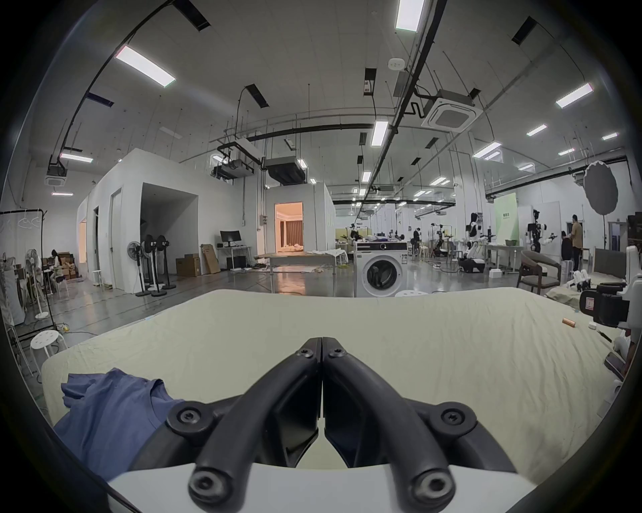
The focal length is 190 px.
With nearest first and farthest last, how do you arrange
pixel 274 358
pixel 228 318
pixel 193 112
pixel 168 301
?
pixel 274 358, pixel 228 318, pixel 168 301, pixel 193 112

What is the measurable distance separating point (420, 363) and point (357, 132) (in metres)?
8.296

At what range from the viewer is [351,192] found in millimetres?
8836

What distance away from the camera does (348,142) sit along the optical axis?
7.392 meters

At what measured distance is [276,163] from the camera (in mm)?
5484

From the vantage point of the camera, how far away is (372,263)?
2.062 meters

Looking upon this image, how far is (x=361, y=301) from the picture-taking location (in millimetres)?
934

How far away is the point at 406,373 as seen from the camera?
0.358 metres

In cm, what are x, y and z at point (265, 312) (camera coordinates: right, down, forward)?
(-24.4, 24.5, 78.1)

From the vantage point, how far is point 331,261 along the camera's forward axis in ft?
6.677

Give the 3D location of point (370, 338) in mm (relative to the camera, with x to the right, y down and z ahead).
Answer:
(155, 257, 545)

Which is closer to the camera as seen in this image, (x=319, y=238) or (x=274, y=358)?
(x=274, y=358)

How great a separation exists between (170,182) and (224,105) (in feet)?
10.264

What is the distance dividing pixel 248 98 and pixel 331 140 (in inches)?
159.19

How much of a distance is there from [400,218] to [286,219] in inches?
193.41

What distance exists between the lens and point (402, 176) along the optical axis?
829.4 cm

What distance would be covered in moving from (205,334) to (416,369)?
0.647 m

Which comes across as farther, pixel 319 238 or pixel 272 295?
pixel 319 238

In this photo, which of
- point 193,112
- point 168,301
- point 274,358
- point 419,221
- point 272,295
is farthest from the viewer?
point 419,221

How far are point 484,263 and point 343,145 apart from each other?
23.935 ft

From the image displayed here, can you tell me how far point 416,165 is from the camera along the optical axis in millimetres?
8182

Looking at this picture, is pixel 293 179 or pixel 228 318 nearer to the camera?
pixel 228 318

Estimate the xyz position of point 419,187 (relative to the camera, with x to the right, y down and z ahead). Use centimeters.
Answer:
(470.2, -334.4, 796.8)
